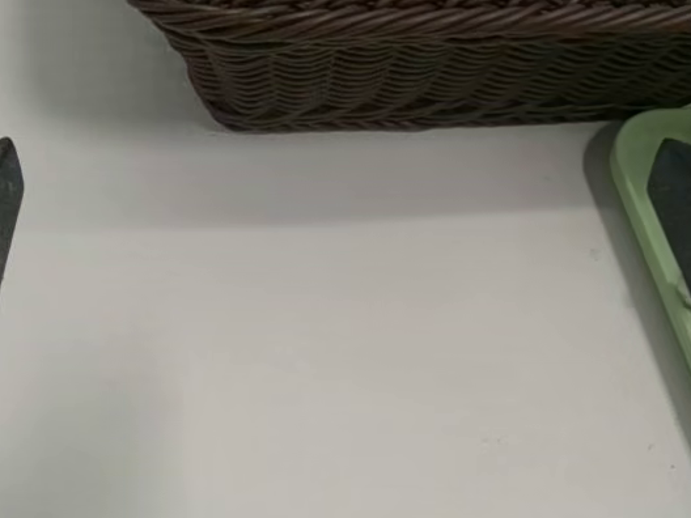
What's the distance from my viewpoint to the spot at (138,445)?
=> 289 mm.
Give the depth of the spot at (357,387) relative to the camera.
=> 311 mm.
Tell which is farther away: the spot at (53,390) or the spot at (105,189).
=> The spot at (105,189).
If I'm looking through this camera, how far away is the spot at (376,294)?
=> 332 mm.
